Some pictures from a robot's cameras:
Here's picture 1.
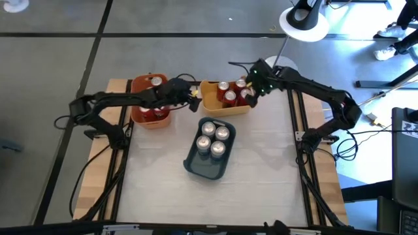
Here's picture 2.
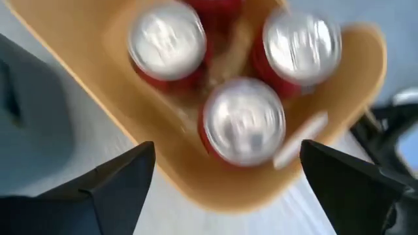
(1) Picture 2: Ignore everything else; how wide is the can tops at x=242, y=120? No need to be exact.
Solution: 6 cm
